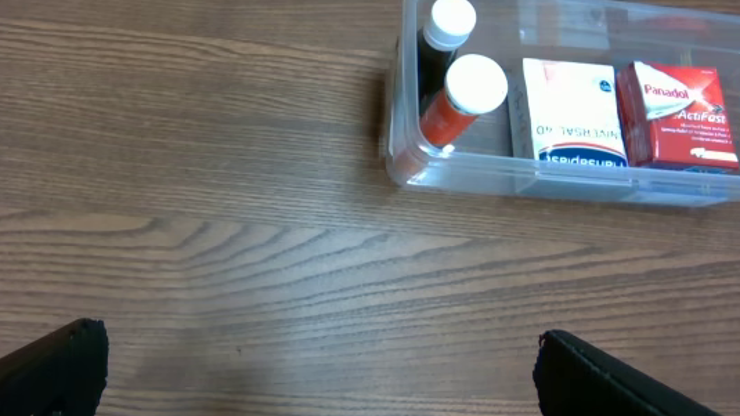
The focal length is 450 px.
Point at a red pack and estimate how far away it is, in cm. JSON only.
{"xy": [675, 122], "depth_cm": 33.8}
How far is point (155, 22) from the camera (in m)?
0.39
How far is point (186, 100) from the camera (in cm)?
37.1
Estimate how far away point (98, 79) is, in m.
0.37
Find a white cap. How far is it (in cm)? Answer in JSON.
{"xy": [448, 28], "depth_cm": 28.1}
